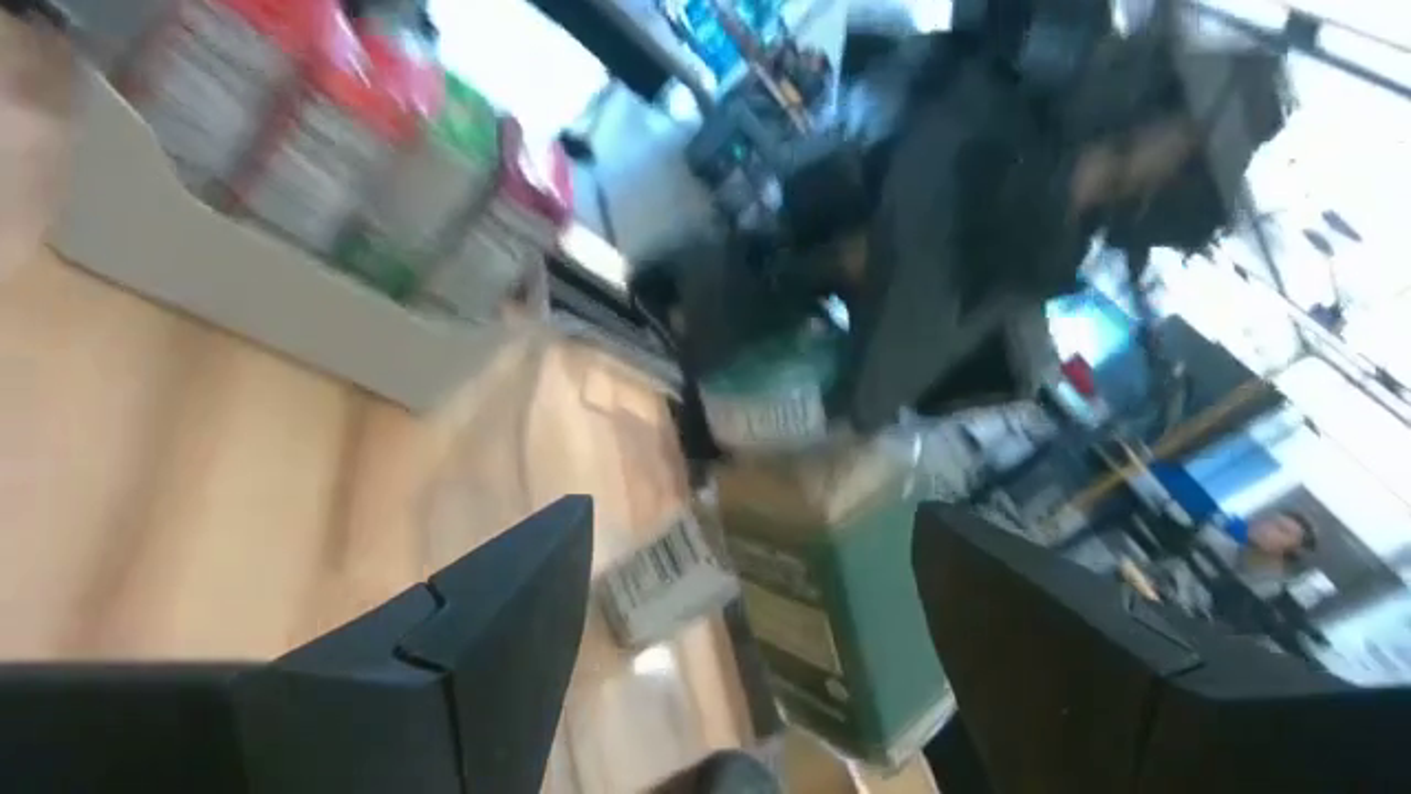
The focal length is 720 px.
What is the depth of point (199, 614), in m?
0.235
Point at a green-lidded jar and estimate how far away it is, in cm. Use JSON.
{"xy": [761, 395], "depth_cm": 18.4}
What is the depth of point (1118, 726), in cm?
6.2
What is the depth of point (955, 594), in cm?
9.1
